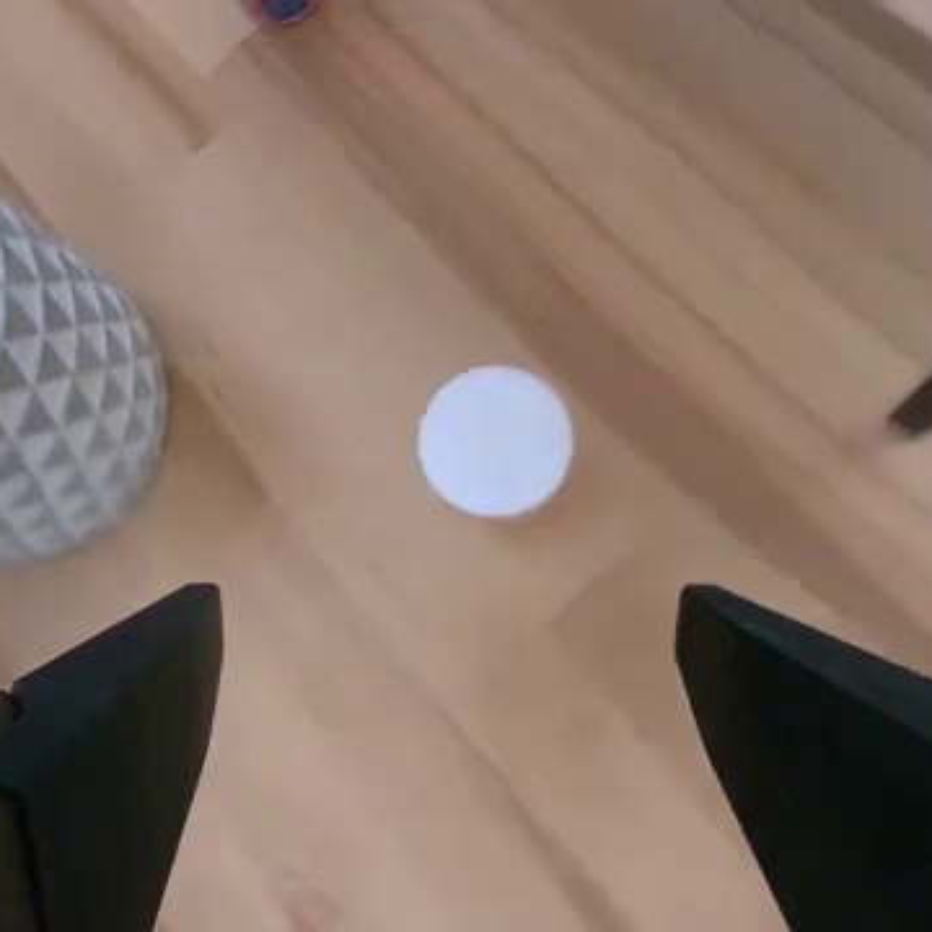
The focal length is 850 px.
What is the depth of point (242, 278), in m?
0.349
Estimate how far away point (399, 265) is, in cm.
33.4
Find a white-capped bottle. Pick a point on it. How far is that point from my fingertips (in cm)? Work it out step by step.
Where the fingertips would meet: pixel (461, 614), depth ≈ 10.9 cm
White-capped bottle: pixel (495, 443), depth ≈ 24.5 cm
Ahead = object depth - fingertip depth = 24.5 - 10.9 = 13.6 cm
Right of the fingertips ≈ 2.3 cm
Down from the fingertips ≈ -2.6 cm
Distance = √(ahead² + right² + down²) = √(13.6² + 2.3² + (-2.6)²) = 14.0 cm
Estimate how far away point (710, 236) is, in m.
0.307
